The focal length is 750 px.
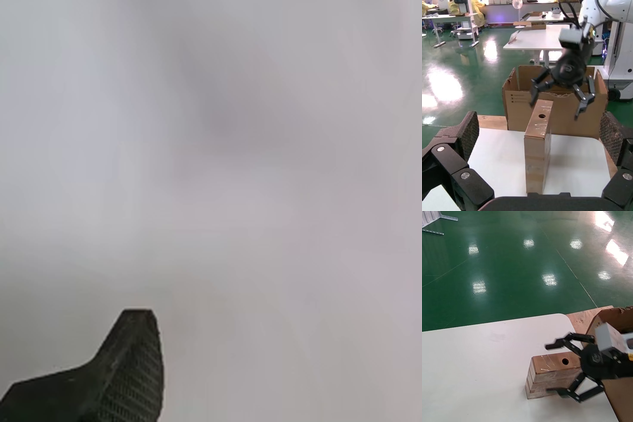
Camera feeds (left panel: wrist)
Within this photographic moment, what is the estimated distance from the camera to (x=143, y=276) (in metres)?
0.55

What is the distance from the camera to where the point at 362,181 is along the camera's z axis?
57.9cm

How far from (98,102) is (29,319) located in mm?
224

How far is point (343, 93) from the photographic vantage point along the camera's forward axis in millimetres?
649

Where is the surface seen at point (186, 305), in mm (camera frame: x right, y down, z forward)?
(-15, 66, 529)

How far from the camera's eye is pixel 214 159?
623mm

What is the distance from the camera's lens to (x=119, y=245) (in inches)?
22.74

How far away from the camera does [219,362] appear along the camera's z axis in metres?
0.49

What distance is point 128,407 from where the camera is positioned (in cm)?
13.0

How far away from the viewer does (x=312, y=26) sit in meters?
0.72

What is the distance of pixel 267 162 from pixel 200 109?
90 mm

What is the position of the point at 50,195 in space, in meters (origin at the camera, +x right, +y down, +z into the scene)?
(-0.121, -0.010, 0.625)

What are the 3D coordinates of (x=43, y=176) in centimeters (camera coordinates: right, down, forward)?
(-12.9, -2.5, 64.0)

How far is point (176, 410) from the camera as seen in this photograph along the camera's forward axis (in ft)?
1.56

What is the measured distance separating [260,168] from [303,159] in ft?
0.11

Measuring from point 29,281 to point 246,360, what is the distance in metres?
0.18

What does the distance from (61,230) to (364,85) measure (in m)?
0.28
